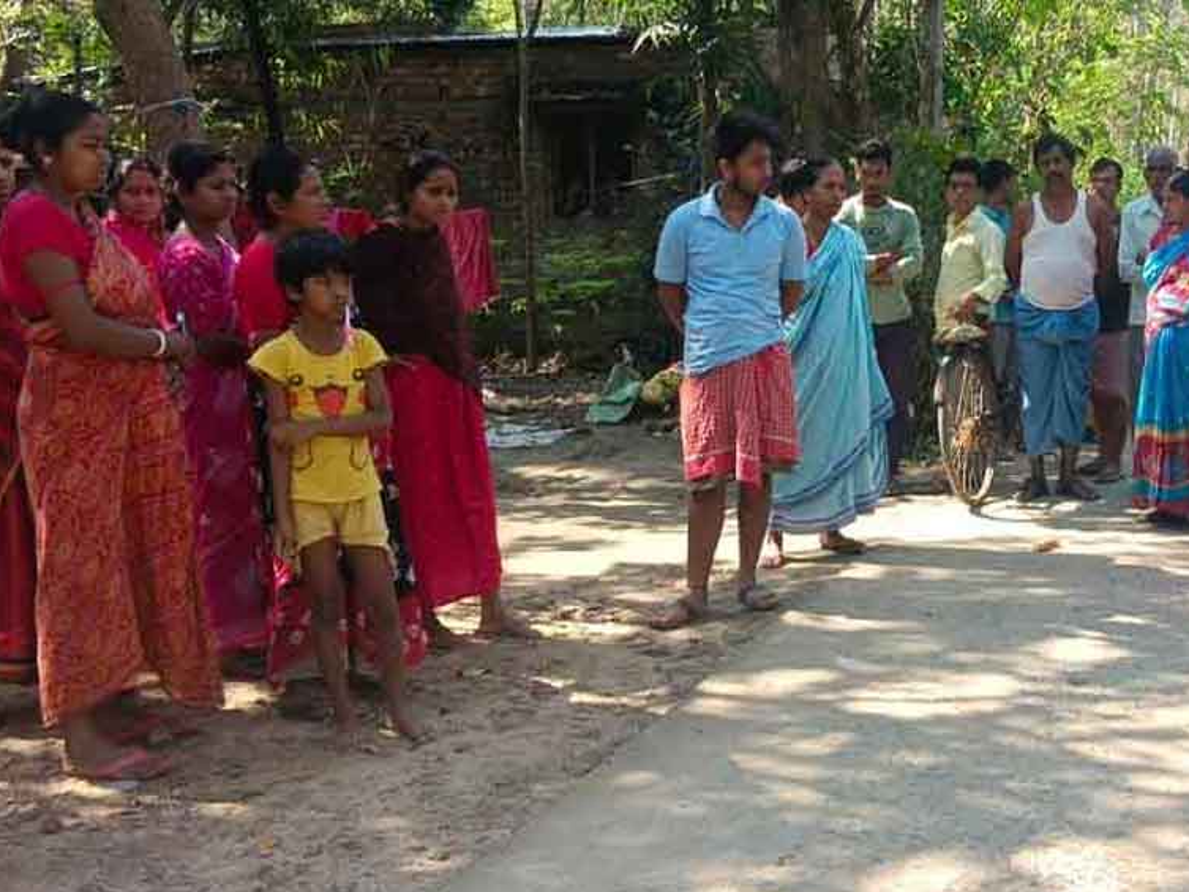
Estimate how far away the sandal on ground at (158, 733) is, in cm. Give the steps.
Edges: (108, 734), (199, 725)
Actual size ≈ 25.7 cm
Apparent size = √((199 − 108)² + (734 − 725)²) = 91 px
Focal length ≈ 1590 px
Depth = focal length × actual size / apparent size = 1590 × 25.7 / 91 = 449.0 cm
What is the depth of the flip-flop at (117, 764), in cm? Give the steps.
Edges: (66, 769), (170, 764)
Actual size ≈ 27.3 cm
Apparent size = √((170 − 66)² + (769 − 764)²) = 104 px
Depth = focal length × actual size / apparent size = 1590 × 27.3 / 104 = 417.4 cm
